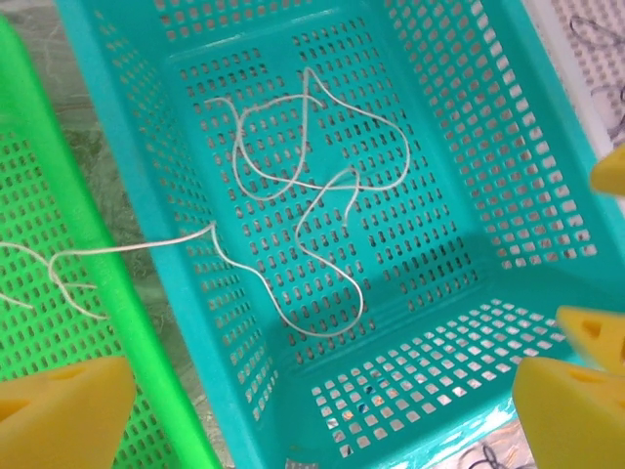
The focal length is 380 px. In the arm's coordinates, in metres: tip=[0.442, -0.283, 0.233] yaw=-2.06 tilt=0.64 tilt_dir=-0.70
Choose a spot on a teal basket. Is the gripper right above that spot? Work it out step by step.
Teal basket: at (495, 234)
Spot straight below the gripper: (282, 329)
Gap right in the image ≈ 0.172 m
Gap up in the image ≈ 0.073 m
Image right, in the arm's axes = (cos(yaw), sin(yaw)) = (cos(-2.06), sin(-2.06)) = (-0.470, -0.883)
Image up, in the arm's axes = (-sin(yaw), cos(yaw)) = (0.883, -0.470)
Move = gap right × image right + gap up × image up = 0.172 × (-0.470, -0.883) + 0.073 × (0.883, -0.470) = (-0.016, -0.186) m
Target = tip + move = (0.442, -0.283) + (-0.016, -0.186) = (0.426, -0.469) m
Length of the move = √((-0.016)² + (-0.186)²) = 0.187 m
Lined up (within 0.02 m)? 0.187 ≥ 0.02, so no
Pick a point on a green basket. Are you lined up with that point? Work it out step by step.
Green basket: at (49, 212)
Spot straight below the gripper: (282, 329)
Gap right in the image ≈ -0.170 m
Gap up in the image ≈ 0.084 m
Image right, in the arm's axes = (cos(yaw), sin(yaw)) = (cos(-2.06), sin(-2.06)) = (-0.470, -0.883)
Image up, in the arm's axes = (-sin(yaw), cos(yaw)) = (0.883, -0.470)
Move = gap right × image right + gap up × image up = -0.170 × (-0.470, -0.883) + 0.084 × (0.883, -0.470) = (0.154, 0.111) m
Target = tip + move = (0.442, -0.283) + (0.154, 0.111) = (0.596, -0.172) m
Length of the move = √(0.154² + 0.111²) = 0.190 m
Lined up (within 0.02 m)? 0.190 ≥ 0.02, so no
